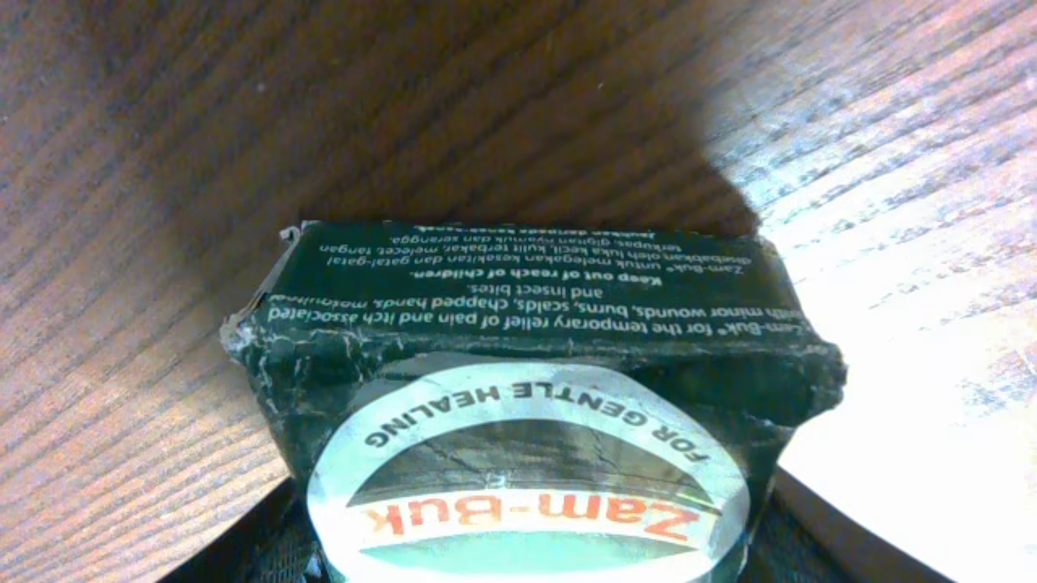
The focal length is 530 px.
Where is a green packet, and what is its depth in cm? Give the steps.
Pixel: (538, 389)
Opposite edges: (257, 400), (833, 404)
Span in the image = √((833 - 257)² + (404 - 400)²) = 576 px
Actual span ≈ 6.1 cm
Depth = focal length × actual span / span in the image = 530 × 6.1 / 576 = 5.6 cm
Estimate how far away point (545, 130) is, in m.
0.07
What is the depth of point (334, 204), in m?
0.07
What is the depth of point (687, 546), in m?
0.06
